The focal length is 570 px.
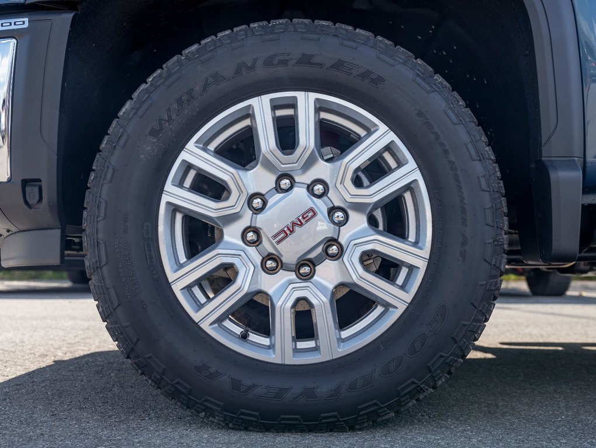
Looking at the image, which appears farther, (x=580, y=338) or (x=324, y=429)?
(x=580, y=338)

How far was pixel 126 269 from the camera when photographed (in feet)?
5.30

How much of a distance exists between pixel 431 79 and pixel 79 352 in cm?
230

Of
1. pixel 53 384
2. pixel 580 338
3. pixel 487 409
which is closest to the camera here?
pixel 487 409

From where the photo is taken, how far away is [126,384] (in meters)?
2.21

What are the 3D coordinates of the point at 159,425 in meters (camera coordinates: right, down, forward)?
(-0.40, 0.58, 1.64)

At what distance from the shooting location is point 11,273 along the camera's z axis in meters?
15.1

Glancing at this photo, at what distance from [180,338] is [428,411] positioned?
83cm

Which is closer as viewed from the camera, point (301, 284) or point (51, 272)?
point (301, 284)

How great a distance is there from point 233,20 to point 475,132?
927mm

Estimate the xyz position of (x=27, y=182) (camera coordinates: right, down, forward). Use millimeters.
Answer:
(-818, -126, 1732)

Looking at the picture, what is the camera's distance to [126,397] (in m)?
2.00

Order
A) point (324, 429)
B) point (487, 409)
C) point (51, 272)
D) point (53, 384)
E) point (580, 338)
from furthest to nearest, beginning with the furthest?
1. point (51, 272)
2. point (580, 338)
3. point (53, 384)
4. point (487, 409)
5. point (324, 429)

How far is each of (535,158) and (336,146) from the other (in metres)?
0.62

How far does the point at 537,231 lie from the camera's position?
5.85 ft

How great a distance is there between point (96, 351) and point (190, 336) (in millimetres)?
1654

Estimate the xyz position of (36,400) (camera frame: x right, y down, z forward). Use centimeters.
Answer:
(-89, 60, 196)

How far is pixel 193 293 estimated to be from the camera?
167 centimetres

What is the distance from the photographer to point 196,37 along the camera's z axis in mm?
2072

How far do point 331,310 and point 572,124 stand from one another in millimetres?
914

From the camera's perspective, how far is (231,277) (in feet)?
5.74

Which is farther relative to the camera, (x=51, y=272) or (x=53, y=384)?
(x=51, y=272)

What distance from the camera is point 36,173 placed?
1.71 meters
